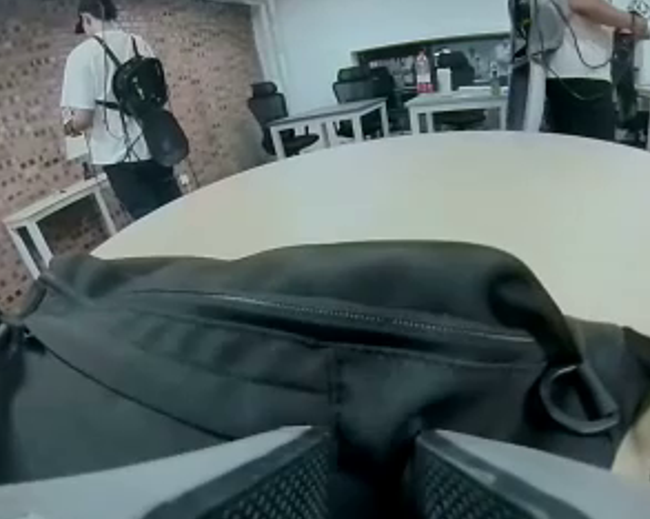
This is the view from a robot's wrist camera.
How far does the camera sit from the surface at (369, 194)? No need to be exact. Use a full sentence.
Answer:
The depth of the surface at (369, 194) is 0.5 metres.
What's the distance to the surface at (200, 89) from the camera position? No need to be exact. Use a full sentence.
Answer:
The camera sees the surface at (200, 89) at a depth of 3.6 metres.
How far is the surface at (495, 231) from where the picture was taken? No need to be exact. Use a full sentence.
Answer:
The surface at (495, 231) is at a depth of 0.3 metres.
